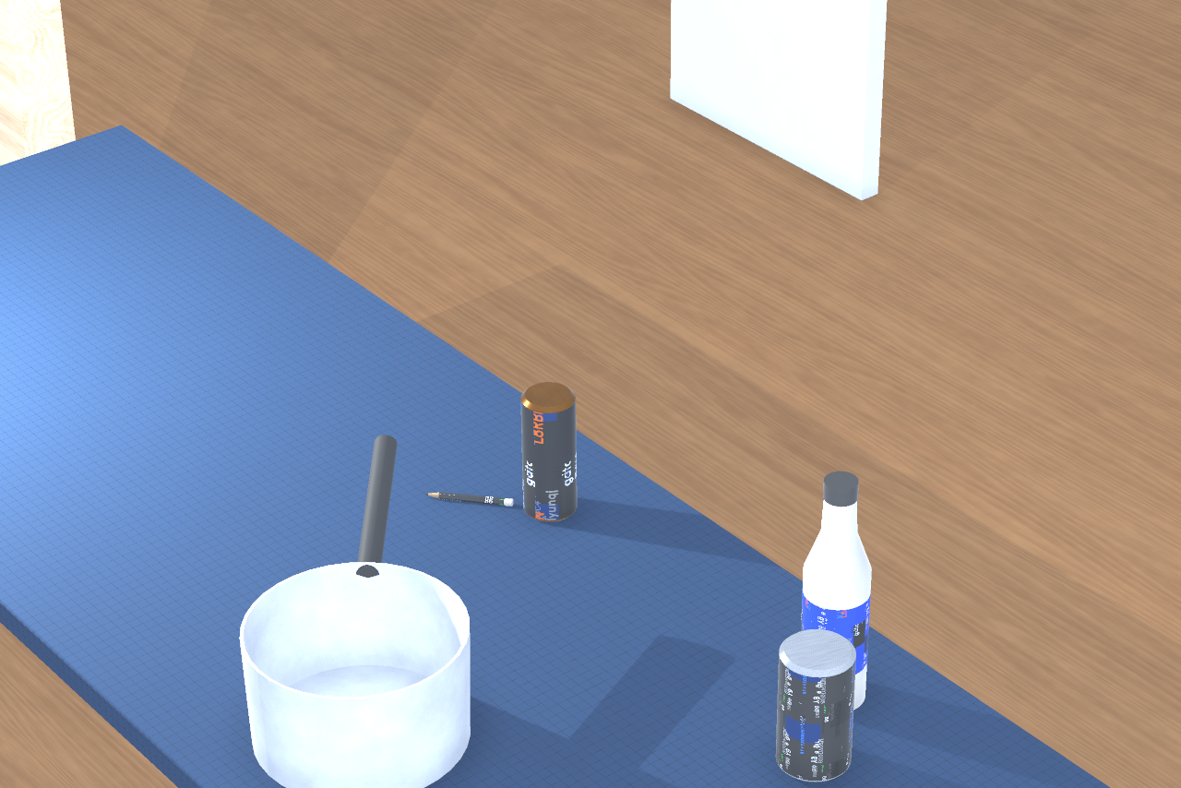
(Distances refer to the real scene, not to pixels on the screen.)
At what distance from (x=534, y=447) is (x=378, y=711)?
1.451ft

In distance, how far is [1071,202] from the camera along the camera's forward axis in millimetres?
5187

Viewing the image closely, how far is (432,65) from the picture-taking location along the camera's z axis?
5.668 m

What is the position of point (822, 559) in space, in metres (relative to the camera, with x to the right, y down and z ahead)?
(0.202, 0.144, 2.609)

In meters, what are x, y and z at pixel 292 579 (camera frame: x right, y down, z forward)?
(-0.266, 0.165, 2.669)

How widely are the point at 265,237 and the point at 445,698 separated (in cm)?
100.2

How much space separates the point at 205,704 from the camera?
2.702m

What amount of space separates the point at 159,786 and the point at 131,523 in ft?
3.289

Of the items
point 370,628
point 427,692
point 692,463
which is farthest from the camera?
point 692,463

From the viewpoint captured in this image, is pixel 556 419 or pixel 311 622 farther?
pixel 556 419

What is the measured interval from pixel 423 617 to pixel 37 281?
0.873m

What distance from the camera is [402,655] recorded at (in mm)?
2730

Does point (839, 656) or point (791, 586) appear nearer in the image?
point (839, 656)

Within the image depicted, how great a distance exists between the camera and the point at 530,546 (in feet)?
9.542

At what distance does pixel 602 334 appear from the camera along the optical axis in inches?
189.92

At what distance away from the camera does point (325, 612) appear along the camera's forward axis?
2.705 metres

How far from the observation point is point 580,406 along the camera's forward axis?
464.1 centimetres
